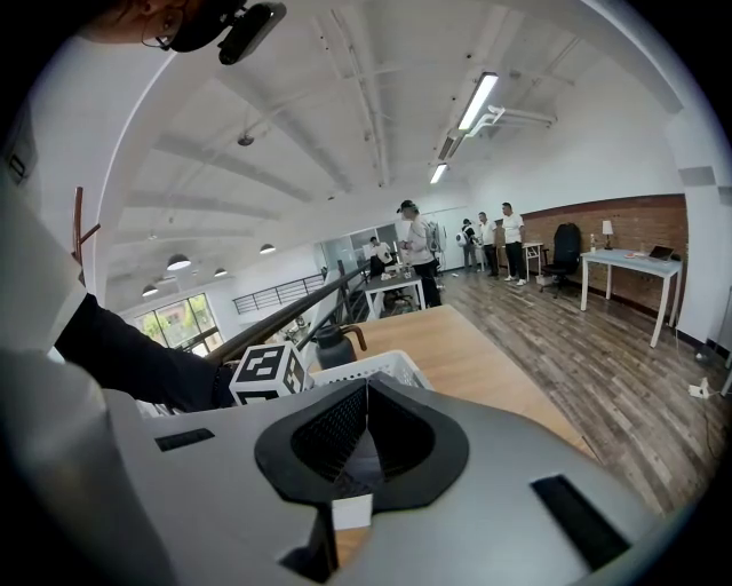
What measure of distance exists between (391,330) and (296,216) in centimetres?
589.0

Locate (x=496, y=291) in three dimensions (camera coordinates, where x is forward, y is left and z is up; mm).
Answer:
(2892, -2484, 73)

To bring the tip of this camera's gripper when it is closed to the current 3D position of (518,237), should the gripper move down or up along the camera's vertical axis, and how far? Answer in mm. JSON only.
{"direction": "up", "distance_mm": 1177}

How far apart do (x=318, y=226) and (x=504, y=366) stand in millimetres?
6100

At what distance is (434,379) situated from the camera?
517mm

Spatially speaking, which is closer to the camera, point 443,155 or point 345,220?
point 443,155

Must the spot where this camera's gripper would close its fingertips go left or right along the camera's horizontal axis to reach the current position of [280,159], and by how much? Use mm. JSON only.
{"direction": "left", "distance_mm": 1805}

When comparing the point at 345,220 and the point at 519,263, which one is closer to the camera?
the point at 519,263

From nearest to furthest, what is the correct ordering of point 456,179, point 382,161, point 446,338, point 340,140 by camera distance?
1. point 446,338
2. point 340,140
3. point 382,161
4. point 456,179

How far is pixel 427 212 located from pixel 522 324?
4.585 meters

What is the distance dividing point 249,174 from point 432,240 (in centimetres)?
386.7

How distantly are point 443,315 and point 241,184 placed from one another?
4.689 meters

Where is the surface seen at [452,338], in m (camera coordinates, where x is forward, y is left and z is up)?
(0.719, -0.377, -0.194)

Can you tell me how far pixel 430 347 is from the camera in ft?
2.311

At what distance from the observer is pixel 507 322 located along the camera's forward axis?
190.8 centimetres

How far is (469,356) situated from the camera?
0.567 m

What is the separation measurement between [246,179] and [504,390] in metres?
4.837

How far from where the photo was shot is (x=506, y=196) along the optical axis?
3117mm

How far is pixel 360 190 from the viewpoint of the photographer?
5.127m

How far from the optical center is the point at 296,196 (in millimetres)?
4497

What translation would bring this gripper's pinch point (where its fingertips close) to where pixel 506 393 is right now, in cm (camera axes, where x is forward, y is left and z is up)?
(25.6, -38.6, -21.7)

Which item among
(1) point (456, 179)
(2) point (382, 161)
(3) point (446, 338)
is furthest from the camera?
(1) point (456, 179)

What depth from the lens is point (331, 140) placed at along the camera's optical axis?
261.8cm

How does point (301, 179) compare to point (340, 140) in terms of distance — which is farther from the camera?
point (301, 179)

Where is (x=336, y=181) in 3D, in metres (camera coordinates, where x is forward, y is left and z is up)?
(4.140, 0.849, 3.070)

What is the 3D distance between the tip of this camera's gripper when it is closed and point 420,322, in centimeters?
90.7

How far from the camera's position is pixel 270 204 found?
4.497m
